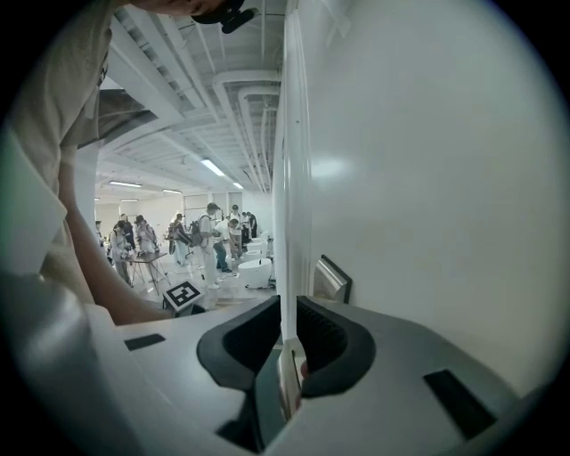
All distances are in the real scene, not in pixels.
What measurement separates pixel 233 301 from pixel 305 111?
2568mm

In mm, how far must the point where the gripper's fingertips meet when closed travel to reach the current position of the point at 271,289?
2733

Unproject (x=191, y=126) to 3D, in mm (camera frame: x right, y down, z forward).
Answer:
(-1168, -1255, 1183)

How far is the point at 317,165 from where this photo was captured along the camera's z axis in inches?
7.23

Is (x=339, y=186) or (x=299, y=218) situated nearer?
(x=339, y=186)

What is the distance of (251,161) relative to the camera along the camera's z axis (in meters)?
2.526

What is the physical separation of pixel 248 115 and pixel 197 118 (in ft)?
2.287

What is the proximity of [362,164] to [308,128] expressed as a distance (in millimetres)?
179

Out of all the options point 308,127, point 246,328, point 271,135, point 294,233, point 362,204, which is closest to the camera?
point 246,328

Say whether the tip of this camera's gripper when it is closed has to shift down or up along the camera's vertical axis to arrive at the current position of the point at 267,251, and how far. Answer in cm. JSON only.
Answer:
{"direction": "down", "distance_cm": 52.8}

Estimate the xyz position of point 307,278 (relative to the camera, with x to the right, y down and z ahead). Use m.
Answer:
(0.037, 0.092, 0.248)

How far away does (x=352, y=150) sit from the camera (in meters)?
0.098

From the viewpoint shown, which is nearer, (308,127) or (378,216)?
(378,216)

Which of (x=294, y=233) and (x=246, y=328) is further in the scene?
(x=294, y=233)

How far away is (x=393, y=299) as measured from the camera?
0.062 m

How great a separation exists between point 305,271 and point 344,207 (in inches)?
6.64

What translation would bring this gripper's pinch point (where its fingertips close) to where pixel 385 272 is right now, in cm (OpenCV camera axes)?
(6.7, -2.7, -3.6)

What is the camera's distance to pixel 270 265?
262.2 centimetres

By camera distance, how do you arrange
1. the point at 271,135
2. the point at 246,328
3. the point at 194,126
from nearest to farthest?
the point at 246,328 < the point at 194,126 < the point at 271,135

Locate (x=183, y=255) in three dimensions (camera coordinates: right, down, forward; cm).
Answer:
(-312.7, 73.3, 337.5)

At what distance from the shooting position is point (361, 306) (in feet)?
0.301

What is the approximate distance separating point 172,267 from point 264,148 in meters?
3.963

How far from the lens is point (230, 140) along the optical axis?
2089mm

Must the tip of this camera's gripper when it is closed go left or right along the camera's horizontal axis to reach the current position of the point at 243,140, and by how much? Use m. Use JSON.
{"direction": "left", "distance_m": 0.630}

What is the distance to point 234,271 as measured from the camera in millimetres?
3325

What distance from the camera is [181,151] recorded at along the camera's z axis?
2.012 meters
